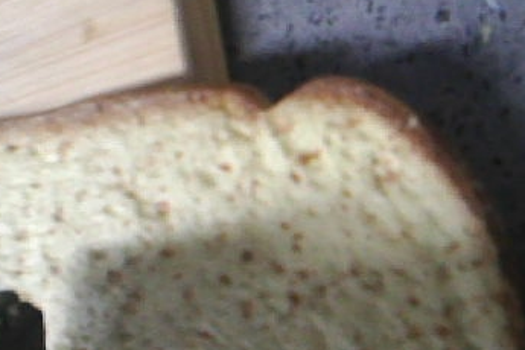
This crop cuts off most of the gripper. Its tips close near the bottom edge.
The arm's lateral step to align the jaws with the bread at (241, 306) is 0.007 m left.
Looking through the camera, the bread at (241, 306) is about 0.120 m away.
